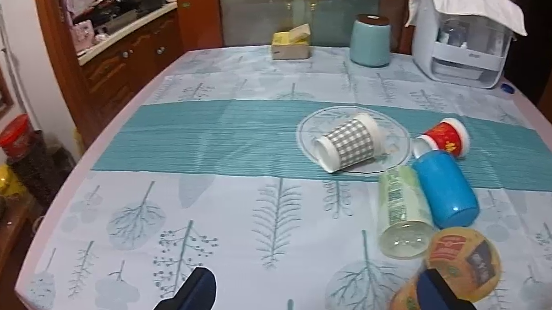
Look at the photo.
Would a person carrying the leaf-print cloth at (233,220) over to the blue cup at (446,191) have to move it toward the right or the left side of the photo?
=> right
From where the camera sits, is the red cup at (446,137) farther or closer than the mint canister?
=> closer
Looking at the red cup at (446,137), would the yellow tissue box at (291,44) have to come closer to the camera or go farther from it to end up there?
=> closer
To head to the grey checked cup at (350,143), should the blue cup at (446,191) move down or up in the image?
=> up
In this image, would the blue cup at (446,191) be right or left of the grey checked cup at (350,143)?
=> right
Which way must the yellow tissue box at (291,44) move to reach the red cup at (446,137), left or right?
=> right
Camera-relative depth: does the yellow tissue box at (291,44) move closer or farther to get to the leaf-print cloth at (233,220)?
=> closer
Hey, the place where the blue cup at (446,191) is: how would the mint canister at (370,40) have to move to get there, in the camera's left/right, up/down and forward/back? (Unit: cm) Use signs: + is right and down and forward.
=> +2.5, +43.0, -35.8
